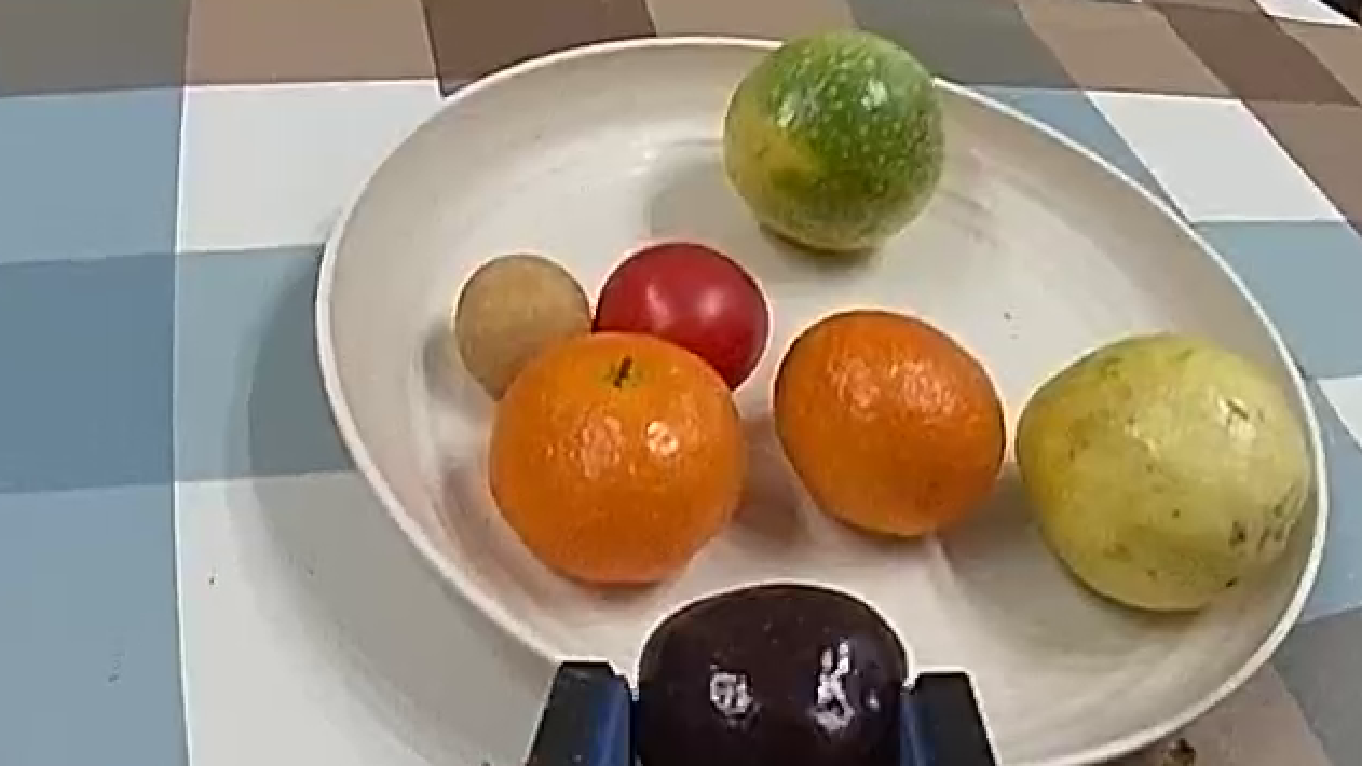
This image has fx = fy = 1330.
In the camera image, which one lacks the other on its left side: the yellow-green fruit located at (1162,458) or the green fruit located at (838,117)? The green fruit
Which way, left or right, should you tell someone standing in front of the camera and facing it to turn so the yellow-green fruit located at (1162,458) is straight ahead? Left
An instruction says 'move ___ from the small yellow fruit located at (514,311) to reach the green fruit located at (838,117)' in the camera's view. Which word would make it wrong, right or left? Left
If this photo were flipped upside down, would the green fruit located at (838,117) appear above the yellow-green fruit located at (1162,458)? No
